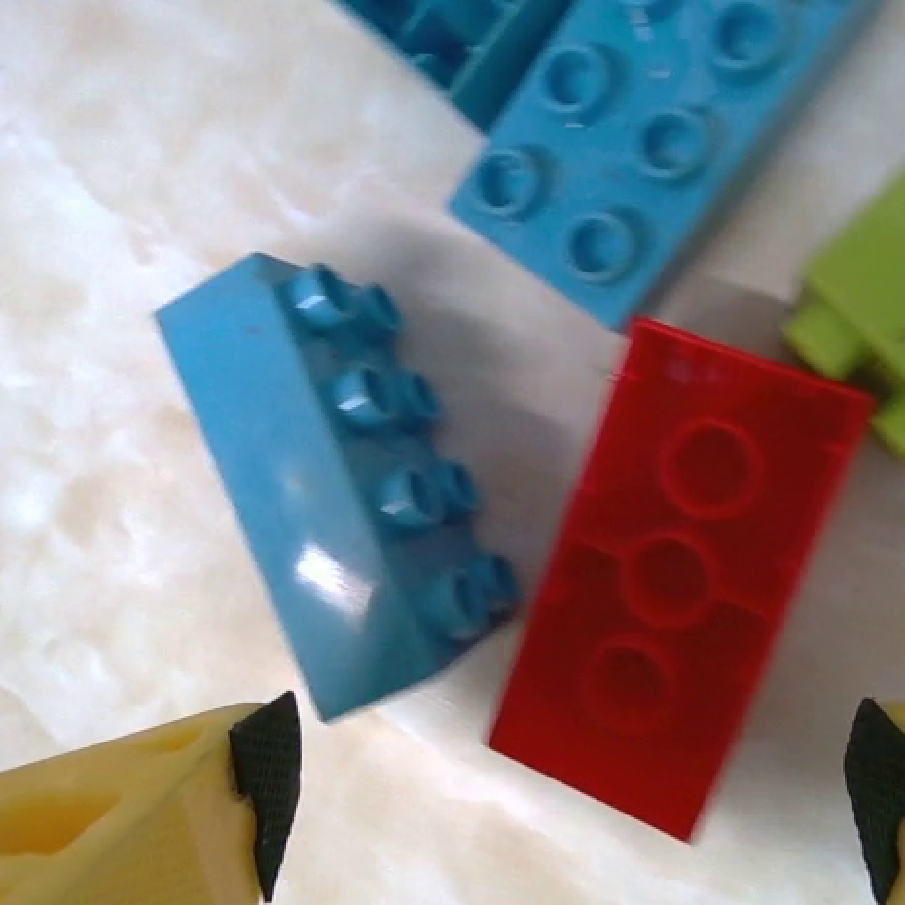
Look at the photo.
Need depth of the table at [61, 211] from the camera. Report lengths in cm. 15.1cm
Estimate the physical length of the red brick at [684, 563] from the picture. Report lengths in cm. 6.5cm
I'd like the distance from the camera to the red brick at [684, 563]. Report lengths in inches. 4.1in
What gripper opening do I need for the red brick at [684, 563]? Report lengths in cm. 3.2cm
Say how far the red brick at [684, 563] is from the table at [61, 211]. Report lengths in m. 0.141m
